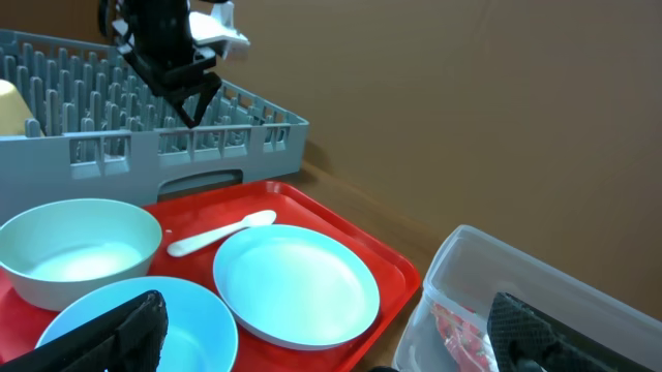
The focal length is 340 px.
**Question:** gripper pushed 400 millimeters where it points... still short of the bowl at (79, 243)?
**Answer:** No.

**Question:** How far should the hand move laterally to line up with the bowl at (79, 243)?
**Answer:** Left 250 millimeters.

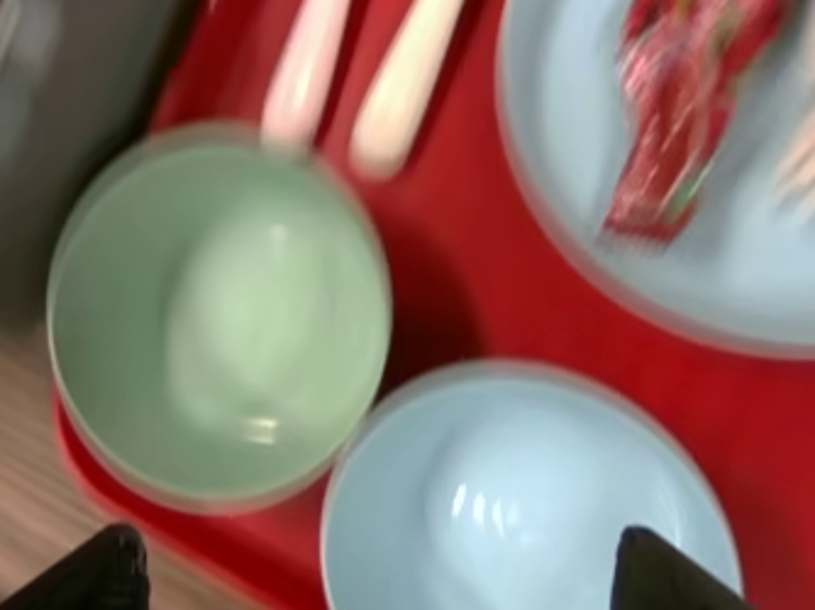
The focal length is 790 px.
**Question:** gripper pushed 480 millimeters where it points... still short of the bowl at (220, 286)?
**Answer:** No.

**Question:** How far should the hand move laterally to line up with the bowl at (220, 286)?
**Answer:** Left 61 millimeters.

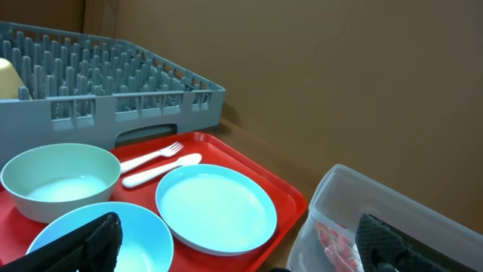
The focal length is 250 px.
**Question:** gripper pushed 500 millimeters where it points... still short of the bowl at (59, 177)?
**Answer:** No.

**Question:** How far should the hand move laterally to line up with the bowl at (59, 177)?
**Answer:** Left 249 millimeters.

